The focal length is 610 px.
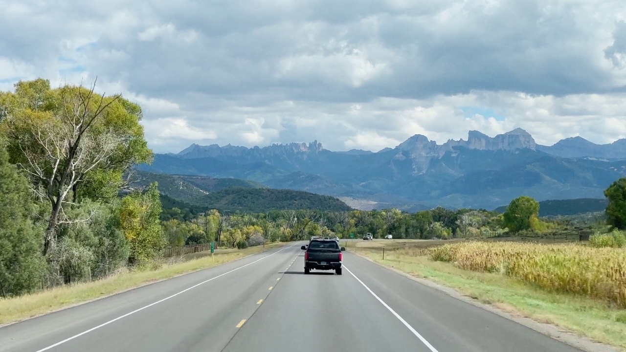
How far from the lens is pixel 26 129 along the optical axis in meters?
37.6

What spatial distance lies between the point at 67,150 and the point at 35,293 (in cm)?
1086

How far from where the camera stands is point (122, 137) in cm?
4384

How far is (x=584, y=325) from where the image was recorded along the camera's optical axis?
14.1m

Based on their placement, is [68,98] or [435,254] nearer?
[68,98]

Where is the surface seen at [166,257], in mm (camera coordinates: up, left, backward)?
(-9930, 17755, -73875)

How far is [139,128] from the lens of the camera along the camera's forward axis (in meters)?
45.9

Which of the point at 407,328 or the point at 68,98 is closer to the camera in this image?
the point at 407,328

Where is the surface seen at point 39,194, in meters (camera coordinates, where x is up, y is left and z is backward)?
(-1.19, 17.29, -38.50)

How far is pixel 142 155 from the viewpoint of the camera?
4581cm

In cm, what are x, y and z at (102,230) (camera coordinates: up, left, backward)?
(-388, 1507, -4372)

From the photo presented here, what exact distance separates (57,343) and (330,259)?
21.7m

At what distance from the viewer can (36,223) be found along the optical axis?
38.2m

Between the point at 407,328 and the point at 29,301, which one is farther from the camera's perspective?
the point at 29,301

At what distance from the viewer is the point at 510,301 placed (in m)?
19.2

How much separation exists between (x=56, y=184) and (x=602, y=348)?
36817mm

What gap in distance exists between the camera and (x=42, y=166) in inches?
1581

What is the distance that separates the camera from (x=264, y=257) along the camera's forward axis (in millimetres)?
59844

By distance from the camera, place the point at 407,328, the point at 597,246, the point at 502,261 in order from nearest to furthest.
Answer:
the point at 407,328
the point at 502,261
the point at 597,246

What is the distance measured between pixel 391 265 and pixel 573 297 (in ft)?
72.6

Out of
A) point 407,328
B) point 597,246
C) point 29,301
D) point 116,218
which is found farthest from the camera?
point 597,246

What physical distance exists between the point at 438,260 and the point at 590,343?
4047cm

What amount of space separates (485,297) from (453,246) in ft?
120
